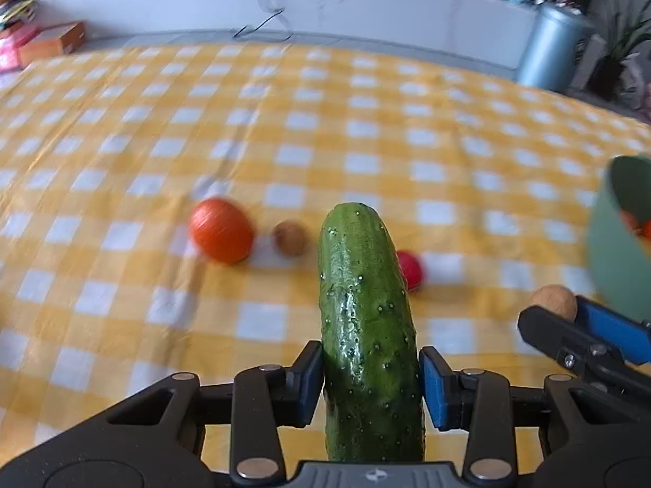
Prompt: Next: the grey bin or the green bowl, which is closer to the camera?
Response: The green bowl

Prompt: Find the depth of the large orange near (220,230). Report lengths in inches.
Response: About 9.7 inches

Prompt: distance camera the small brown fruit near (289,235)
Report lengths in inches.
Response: About 10.7 inches

